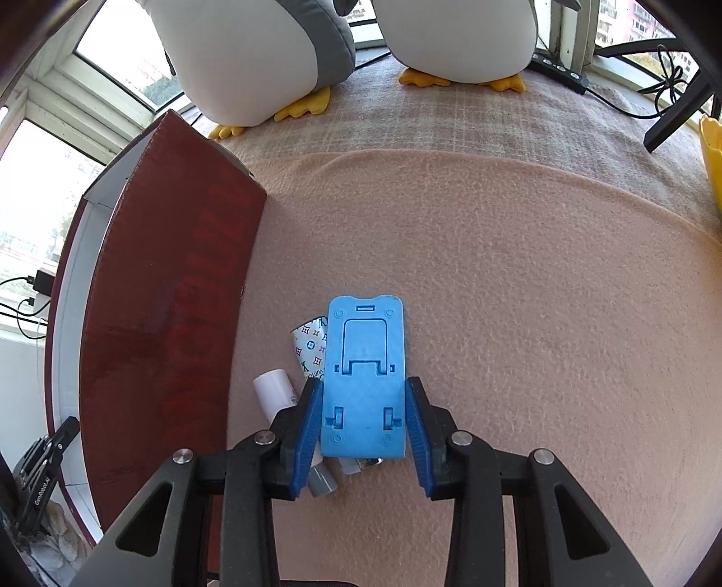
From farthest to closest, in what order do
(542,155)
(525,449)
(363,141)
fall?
1. (363,141)
2. (542,155)
3. (525,449)

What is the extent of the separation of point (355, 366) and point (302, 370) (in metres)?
0.034

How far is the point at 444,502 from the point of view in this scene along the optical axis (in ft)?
0.375

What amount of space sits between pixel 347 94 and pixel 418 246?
17.0 cm

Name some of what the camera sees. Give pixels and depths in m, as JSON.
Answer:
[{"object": "blue phone stand", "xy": [363, 379], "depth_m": 0.120}, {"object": "patterned wrapper", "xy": [309, 343], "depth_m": 0.141}, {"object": "small white tube", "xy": [275, 391], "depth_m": 0.134}]

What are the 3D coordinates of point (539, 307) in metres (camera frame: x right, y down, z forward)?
(0.089, -0.003, 0.119)

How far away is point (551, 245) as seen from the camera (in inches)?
4.77

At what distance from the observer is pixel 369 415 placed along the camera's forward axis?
0.114 m

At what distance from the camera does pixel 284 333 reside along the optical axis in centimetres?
15.9

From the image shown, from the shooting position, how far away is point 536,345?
0.382 ft

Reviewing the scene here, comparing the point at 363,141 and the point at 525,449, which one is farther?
the point at 363,141

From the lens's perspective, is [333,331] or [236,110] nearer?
[333,331]

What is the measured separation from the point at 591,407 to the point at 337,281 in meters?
0.156

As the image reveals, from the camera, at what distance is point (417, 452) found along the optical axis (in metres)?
0.083

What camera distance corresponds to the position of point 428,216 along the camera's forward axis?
0.477 feet

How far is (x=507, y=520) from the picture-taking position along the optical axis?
0.329 ft

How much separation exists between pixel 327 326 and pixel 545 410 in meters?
0.116

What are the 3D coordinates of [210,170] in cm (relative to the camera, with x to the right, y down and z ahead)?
(-8.8, -8.4, 12.9)
